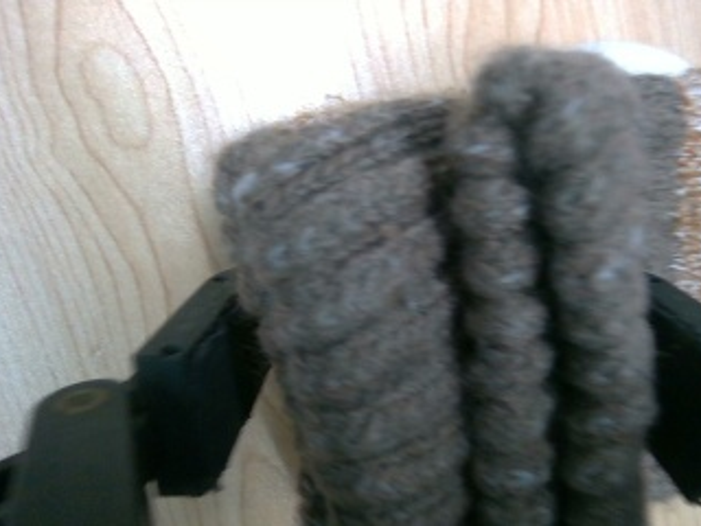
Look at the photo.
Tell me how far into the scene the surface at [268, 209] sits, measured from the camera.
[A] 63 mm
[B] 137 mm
A
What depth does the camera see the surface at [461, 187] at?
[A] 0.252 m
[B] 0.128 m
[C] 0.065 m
C
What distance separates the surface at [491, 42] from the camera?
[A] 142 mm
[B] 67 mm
A
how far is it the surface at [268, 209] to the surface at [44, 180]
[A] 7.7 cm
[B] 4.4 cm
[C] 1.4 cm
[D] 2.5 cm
A
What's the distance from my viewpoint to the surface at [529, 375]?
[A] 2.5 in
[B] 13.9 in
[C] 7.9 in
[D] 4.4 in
A
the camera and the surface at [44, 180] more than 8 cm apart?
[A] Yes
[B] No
A
